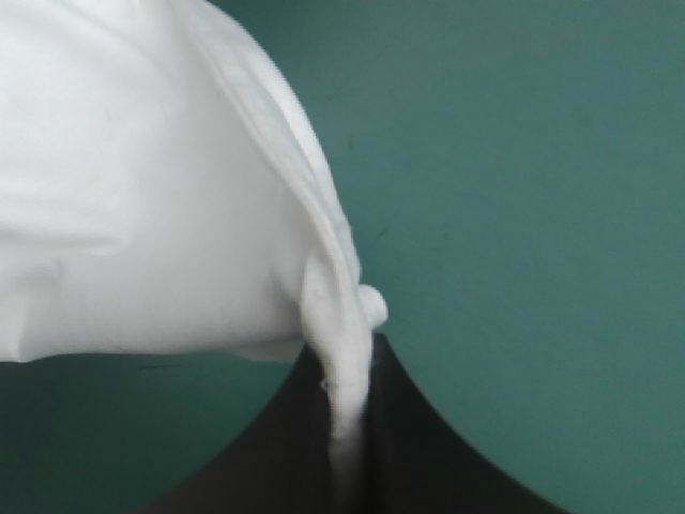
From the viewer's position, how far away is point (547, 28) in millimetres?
304

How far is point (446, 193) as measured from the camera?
0.301 metres

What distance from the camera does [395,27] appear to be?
11.85 inches

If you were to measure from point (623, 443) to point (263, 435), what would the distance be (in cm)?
29.7

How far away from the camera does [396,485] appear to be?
65 mm

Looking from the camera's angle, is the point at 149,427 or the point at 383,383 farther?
the point at 149,427

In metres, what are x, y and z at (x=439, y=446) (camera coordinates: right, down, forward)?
(0.014, 0.030, 0.076)

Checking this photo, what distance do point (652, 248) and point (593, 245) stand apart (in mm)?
34

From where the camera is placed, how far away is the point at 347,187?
0.979 feet

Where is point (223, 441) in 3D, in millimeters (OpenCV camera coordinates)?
(-65, 116, 294)

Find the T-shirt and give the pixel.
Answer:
(138, 214)

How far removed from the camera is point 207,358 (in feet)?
0.968

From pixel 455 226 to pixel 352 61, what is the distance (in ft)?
0.361

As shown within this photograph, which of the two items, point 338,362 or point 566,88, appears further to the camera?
point 566,88

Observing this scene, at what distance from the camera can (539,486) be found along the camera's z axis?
0.300 meters

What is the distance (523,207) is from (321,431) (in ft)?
0.817

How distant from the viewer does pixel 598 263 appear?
0.997ft
